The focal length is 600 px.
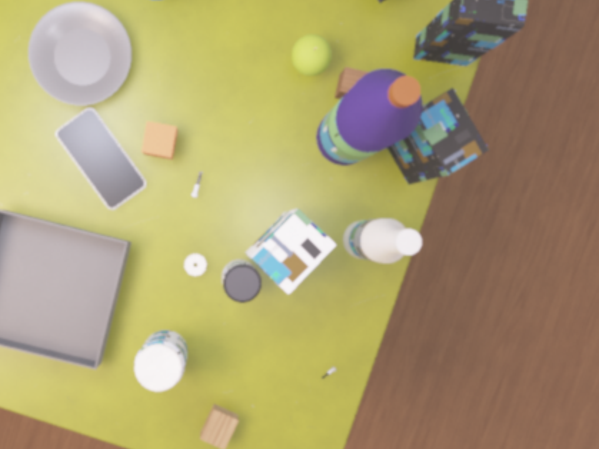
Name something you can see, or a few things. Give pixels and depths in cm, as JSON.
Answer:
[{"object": "bottle", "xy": [380, 240], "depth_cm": 78.3}, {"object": "jar", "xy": [162, 361], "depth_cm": 79.8}, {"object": "box", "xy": [438, 140], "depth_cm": 80.4}]

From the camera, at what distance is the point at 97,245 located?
0.90 m

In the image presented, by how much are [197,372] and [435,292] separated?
1.04 meters

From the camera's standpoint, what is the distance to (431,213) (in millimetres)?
1804

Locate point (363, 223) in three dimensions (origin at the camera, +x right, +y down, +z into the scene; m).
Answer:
(0.091, -0.001, 0.870)

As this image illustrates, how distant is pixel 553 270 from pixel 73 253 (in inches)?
57.42

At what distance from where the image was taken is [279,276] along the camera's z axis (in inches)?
29.96

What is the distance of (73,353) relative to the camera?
0.89 m

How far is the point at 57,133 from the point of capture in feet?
2.91

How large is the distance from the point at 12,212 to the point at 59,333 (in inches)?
7.84

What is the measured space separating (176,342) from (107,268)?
6.51 inches

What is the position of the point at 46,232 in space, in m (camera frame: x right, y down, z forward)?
(-0.389, 0.011, 0.888)

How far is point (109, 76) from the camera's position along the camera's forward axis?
899 millimetres

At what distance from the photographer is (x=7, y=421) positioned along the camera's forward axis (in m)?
1.63

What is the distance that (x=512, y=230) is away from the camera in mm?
1836
